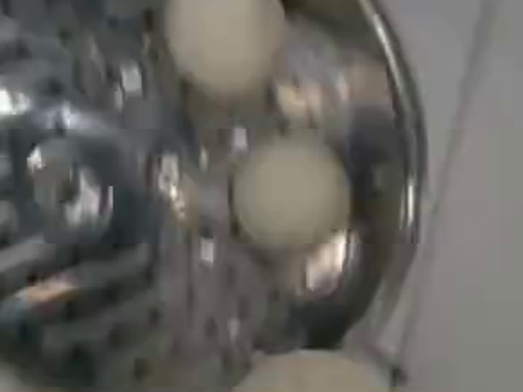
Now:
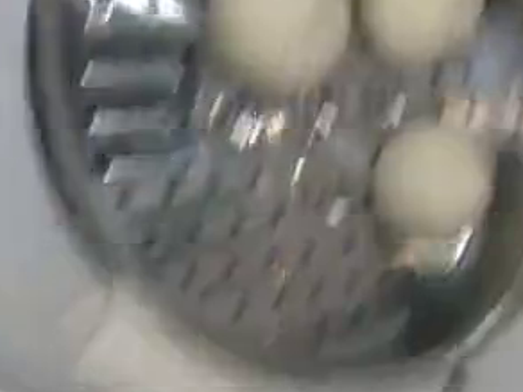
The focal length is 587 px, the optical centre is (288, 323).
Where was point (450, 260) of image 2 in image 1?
[335, 263]
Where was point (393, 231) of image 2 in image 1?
[269, 249]
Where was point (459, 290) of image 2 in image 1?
[351, 287]
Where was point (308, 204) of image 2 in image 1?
[178, 254]
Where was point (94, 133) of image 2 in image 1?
out of view
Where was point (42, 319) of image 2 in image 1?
out of view
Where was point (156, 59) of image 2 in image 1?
out of view
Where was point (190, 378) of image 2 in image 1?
out of view
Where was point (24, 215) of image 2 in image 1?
out of view
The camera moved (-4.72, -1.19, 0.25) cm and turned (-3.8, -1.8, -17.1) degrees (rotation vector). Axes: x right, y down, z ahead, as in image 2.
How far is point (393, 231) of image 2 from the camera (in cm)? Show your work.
Same point in image 1: (269, 249)
Lens distortion: small
With the camera's turn undone = (269, 249) rotated by (3.8, 1.8, 17.1) degrees = (316, 210)
Shift in x = 316 − 393 = -77 px
Pixels from centre = 316 − 288 = 28 px
Depth = (focal length × move right − pixels from centre × move ahead) / shift = (587 × (-4.72) − 28 × 0.25) / (-77) = (-2770.64 − 7) / (-77) = -2777.64 / (-77) = 36.1 cm
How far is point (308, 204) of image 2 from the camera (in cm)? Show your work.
Same point in image 1: (178, 254)
Lens distortion: small
With the camera's turn undone = (178, 254) rotated by (3.8, 1.8, 17.1) degrees = (227, 188)
Shift in x = 227 − 308 = -81 px
Pixels from centre = 227 − 288 = -61 px
Depth = (focal length × move right − pixels from centre × move ahead) / shift = (587 × (-4.72) − (-61) × 0.25) / (-81) = (-2770.64 − (-15.25)) / (-81) = -2755.39 / (-81) = 34.0 cm
